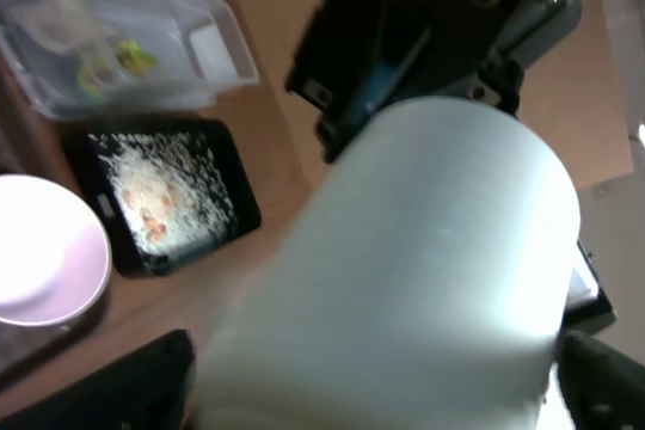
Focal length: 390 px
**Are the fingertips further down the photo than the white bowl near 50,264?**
Yes.

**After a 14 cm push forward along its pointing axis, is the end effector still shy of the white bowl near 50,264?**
yes

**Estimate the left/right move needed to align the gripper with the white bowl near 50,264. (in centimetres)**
Estimate: 28.4 cm left.

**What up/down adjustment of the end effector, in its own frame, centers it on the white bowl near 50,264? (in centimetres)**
It's 11.5 cm down in the gripper's frame.

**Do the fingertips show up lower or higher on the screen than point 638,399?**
In the photo, the fingertips appear higher than point 638,399.

